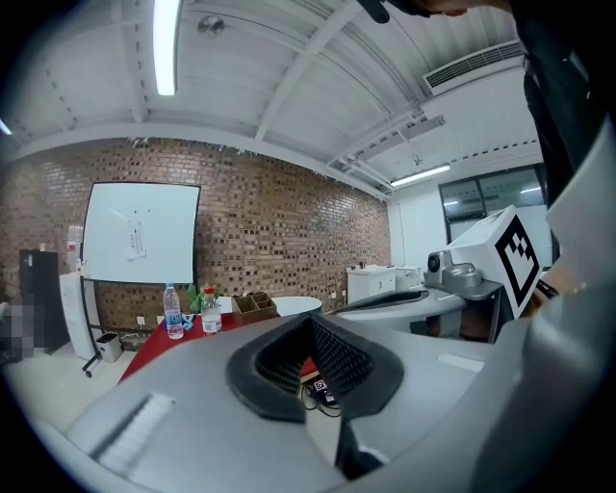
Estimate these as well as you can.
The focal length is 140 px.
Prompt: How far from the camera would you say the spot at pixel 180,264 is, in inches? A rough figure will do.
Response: 40 in

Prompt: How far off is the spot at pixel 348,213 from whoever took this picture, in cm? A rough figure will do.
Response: 271 cm

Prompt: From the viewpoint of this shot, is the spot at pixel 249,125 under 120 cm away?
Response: No

